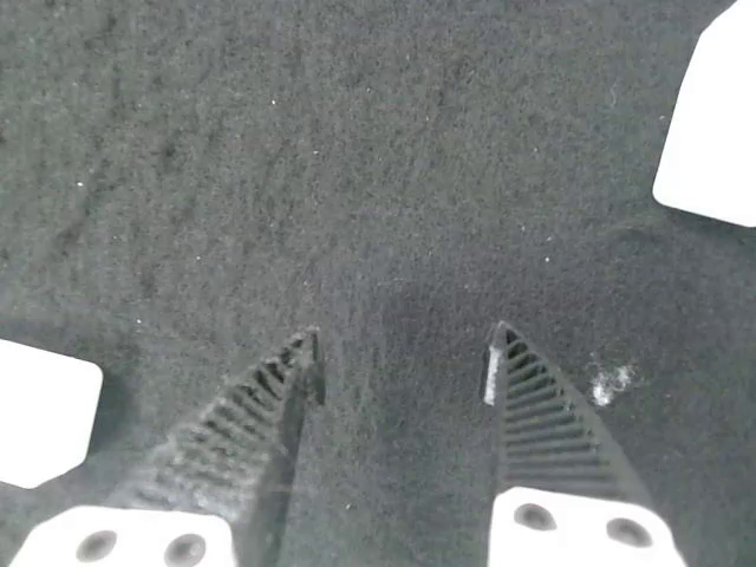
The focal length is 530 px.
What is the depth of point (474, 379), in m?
0.144
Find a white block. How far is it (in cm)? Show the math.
Position in the image: (41, 414)
Opposite edges: (51, 352), (51, 478)
Apparent size = 478 - 352 = 126 px
True size ≈ 3.5 cm
Distance = focal length * true size / apparent size = 530 * 3.5 / 126 = 14.7 cm
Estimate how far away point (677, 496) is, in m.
0.140
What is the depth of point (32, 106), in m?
0.155
